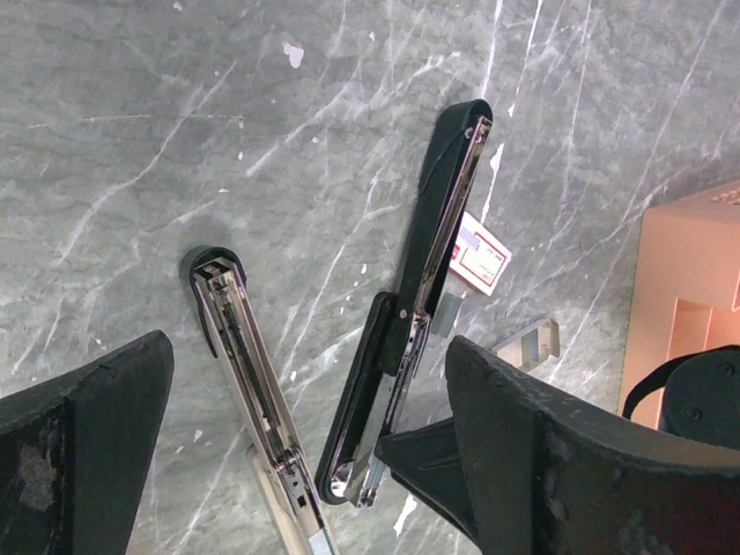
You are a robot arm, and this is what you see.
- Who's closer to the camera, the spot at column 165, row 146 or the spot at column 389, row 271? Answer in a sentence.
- In the comparison between the spot at column 165, row 146 and the spot at column 389, row 271, the closer to the camera is the spot at column 165, row 146.
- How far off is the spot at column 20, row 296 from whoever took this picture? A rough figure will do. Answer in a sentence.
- From the lens, the spot at column 20, row 296 is about 0.21 m away.
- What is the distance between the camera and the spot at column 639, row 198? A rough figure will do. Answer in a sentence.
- The spot at column 639, row 198 sits 0.51 m from the camera.
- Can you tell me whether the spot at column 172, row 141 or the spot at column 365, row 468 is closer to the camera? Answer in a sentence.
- Looking at the spot at column 172, row 141 and the spot at column 365, row 468, the camera sits closer to the spot at column 172, row 141.
